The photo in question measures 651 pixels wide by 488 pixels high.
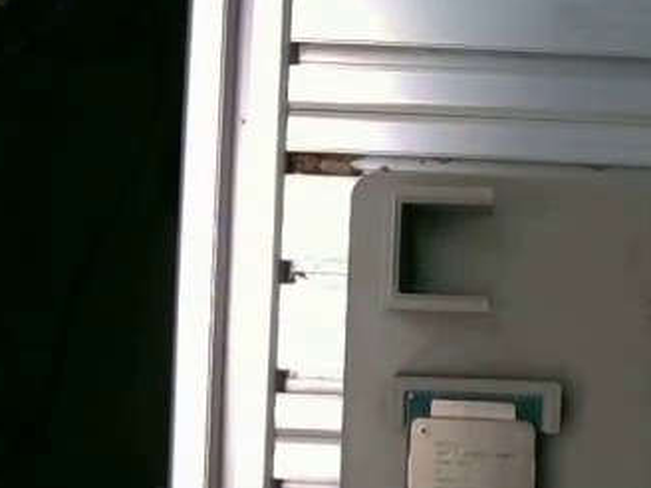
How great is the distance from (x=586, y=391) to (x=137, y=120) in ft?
3.241

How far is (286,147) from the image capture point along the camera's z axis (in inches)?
11.61

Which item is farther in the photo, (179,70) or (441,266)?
(179,70)

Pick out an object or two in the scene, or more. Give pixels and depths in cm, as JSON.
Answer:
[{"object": "grey holder plate", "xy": [632, 385], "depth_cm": 26.6}]

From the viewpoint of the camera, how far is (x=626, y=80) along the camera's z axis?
278 mm

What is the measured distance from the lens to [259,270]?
0.962 ft

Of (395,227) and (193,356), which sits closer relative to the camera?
(395,227)

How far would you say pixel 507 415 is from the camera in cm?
25.8

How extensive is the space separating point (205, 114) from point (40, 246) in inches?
37.21

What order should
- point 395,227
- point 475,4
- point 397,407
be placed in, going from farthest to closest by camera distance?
point 475,4 → point 397,407 → point 395,227

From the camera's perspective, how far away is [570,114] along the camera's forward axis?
0.281 m

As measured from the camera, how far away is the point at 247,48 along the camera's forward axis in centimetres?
29.8

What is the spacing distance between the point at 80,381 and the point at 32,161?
1.047 feet

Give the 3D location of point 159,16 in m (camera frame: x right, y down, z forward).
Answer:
(-0.230, -0.321, 1.164)

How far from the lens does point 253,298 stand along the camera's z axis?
0.293 m

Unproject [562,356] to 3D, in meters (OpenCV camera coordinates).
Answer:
(0.084, 0.040, 0.270)

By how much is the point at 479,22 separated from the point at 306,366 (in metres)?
0.140

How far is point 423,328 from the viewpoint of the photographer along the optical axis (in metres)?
0.277
